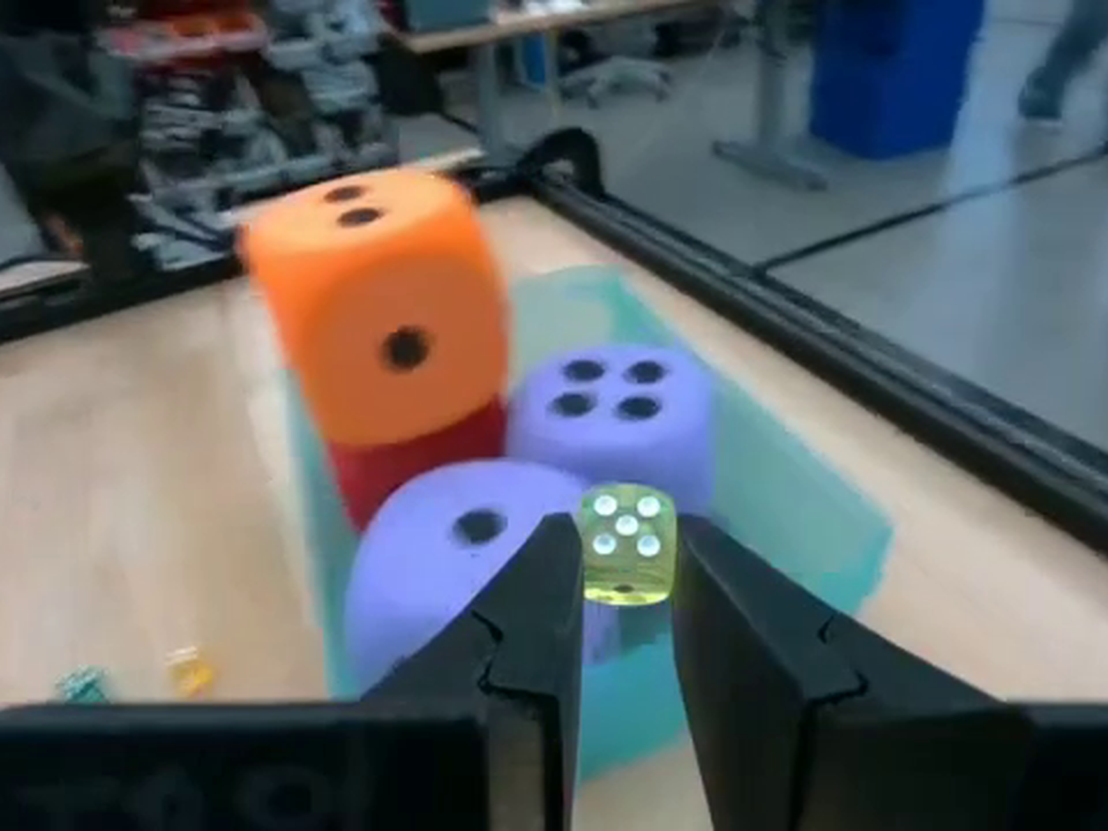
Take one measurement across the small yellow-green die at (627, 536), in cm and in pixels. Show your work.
Actual span ≈ 1.7 cm
Endpoints: (627, 485), (627, 605)
Apparent span = 605 − 485 = 120 px
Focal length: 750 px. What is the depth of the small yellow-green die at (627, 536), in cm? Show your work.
Distance = focal length × actual span / apparent span = 750 × 1.7 / 120 = 10.6 cm
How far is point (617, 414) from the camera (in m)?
0.293
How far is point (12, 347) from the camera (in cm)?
58.8
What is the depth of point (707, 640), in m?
0.083
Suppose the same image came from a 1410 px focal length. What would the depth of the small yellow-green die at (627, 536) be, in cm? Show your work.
Distance = focal length × actual span / apparent span = 1410 × 1.7 / 120 = 20.0 cm
